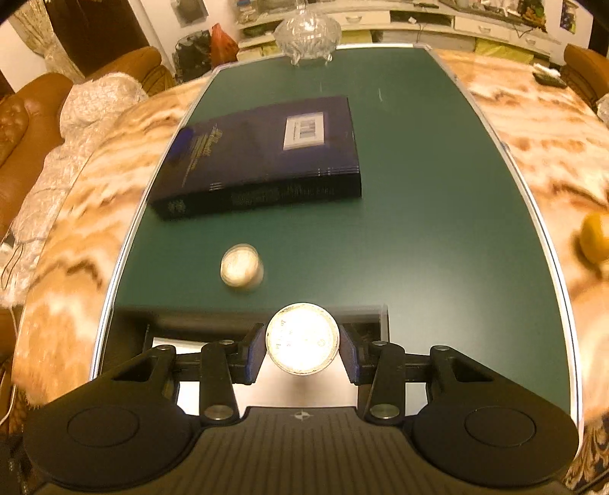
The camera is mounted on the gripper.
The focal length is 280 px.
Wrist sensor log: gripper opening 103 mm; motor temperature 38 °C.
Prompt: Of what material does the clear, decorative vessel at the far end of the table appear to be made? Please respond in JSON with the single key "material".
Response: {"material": "glass"}

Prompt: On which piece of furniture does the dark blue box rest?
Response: The dark blue box rests on the table with the dark green top.

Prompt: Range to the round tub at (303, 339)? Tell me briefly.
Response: Roughly 5.3 in.

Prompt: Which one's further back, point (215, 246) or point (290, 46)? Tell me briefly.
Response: point (290, 46)

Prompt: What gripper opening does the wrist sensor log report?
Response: 103 mm

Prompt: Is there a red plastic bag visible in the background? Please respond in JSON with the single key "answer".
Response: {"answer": "yes"}

